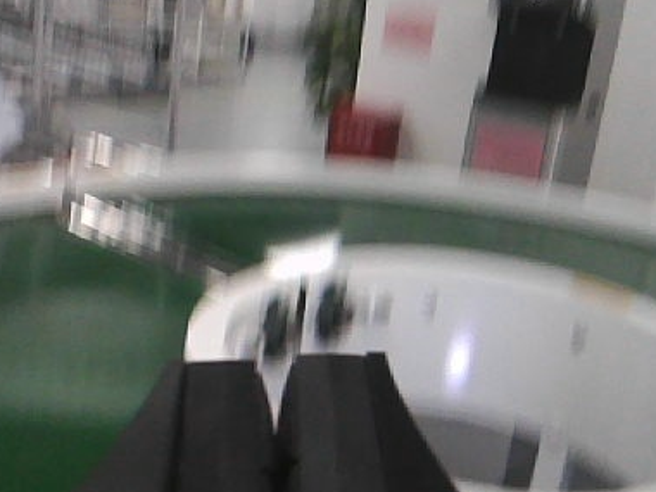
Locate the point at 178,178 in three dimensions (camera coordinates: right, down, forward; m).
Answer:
(-0.271, -0.123, 1.533)

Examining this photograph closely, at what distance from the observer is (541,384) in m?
1.19

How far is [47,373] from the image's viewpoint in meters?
0.85

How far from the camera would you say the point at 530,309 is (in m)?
1.18

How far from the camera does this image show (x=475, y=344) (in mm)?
1210

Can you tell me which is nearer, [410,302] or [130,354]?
[130,354]

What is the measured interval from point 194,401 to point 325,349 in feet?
3.36

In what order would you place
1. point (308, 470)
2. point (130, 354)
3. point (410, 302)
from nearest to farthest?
point (308, 470) < point (130, 354) < point (410, 302)

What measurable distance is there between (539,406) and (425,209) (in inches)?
20.42

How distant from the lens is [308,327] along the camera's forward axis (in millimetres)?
1104

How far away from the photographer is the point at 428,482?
98mm

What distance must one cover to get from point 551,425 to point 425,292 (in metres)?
0.24

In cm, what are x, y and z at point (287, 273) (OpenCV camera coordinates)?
(-5.0, 3.5, 107.5)

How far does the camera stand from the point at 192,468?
3.88 inches

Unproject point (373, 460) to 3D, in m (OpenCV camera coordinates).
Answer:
(0.005, 0.025, 0.100)

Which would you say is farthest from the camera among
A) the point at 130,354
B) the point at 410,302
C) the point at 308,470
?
the point at 410,302

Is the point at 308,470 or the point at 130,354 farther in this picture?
the point at 130,354

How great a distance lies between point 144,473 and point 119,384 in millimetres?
781

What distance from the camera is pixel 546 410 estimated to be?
1.20 meters

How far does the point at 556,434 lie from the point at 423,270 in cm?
28.2

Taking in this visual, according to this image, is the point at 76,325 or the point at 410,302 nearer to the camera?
the point at 76,325

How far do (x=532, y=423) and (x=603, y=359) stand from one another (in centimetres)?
14.5

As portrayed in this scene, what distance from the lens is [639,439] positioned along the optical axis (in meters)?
1.06
